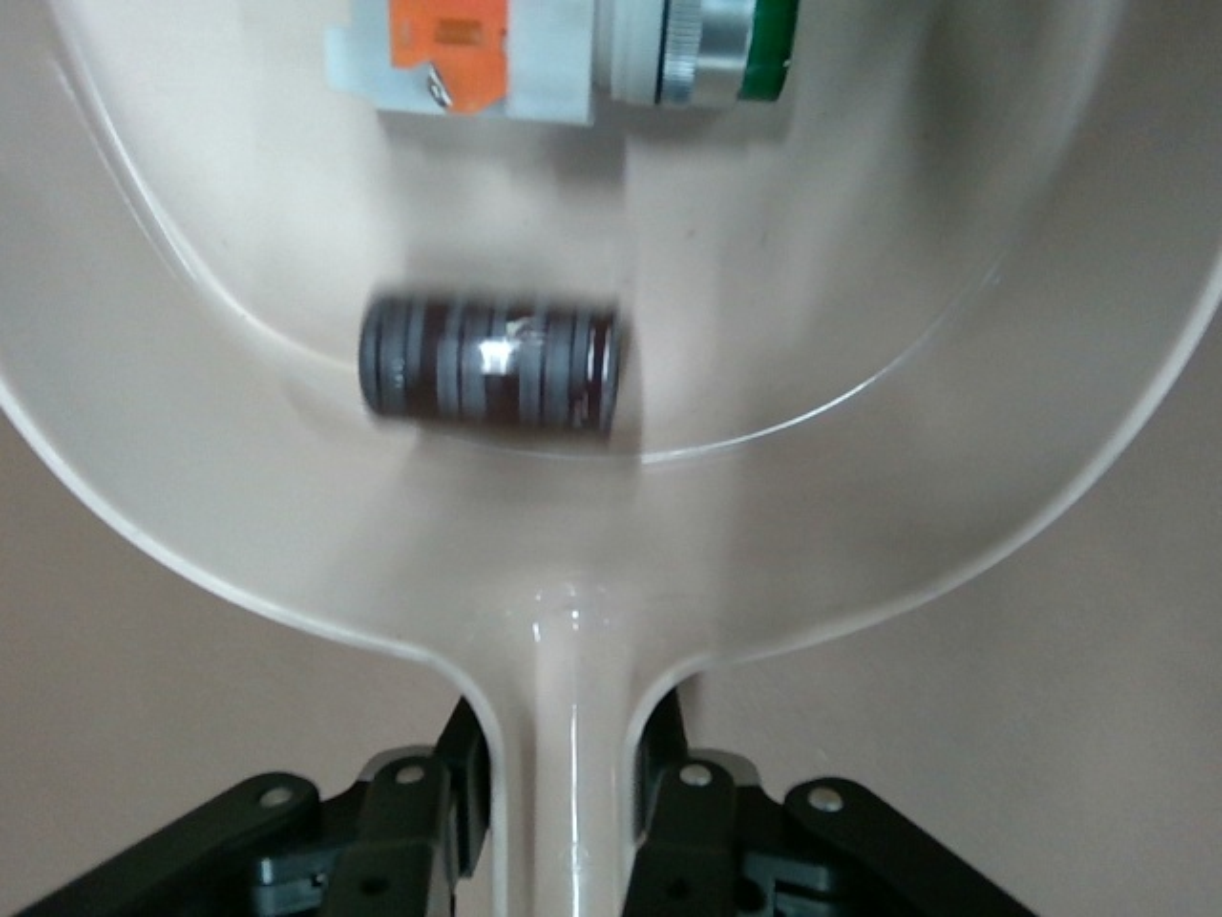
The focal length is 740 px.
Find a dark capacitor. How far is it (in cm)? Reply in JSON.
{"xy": [503, 362], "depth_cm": 15.8}
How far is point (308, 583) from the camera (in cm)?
14.0
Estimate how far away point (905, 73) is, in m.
0.154
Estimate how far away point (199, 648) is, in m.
0.221
